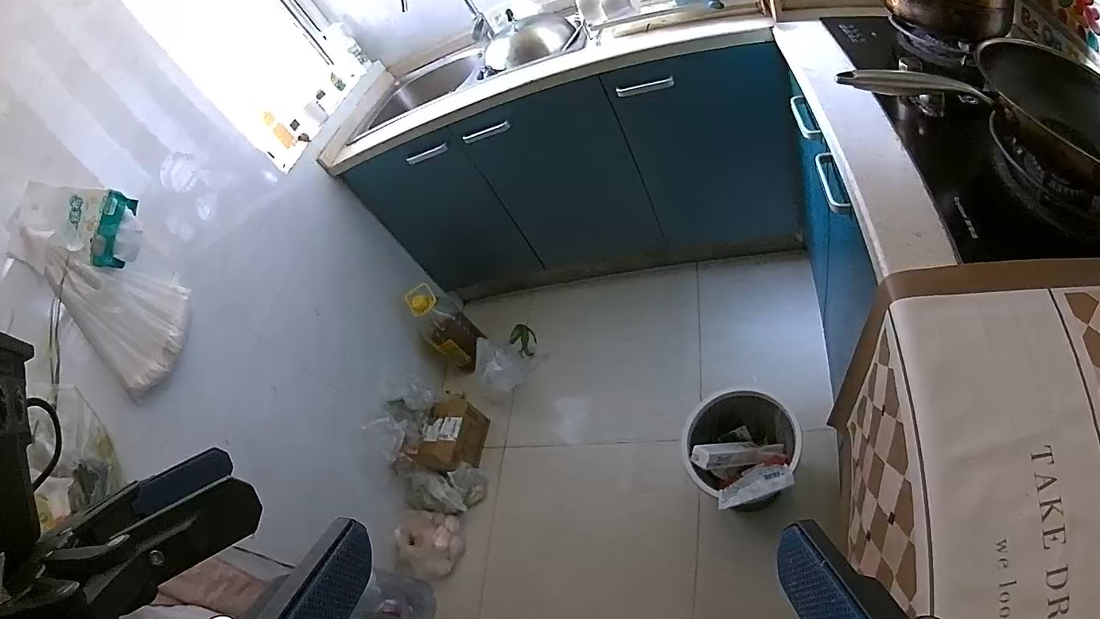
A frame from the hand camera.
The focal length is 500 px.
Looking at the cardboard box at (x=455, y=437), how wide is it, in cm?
18.2 centimeters.
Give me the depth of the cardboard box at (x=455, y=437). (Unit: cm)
136.2 centimeters.
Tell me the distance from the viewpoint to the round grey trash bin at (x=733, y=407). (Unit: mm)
1020 millimeters.
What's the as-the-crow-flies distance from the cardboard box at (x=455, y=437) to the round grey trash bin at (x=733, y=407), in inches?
30.1 inches.
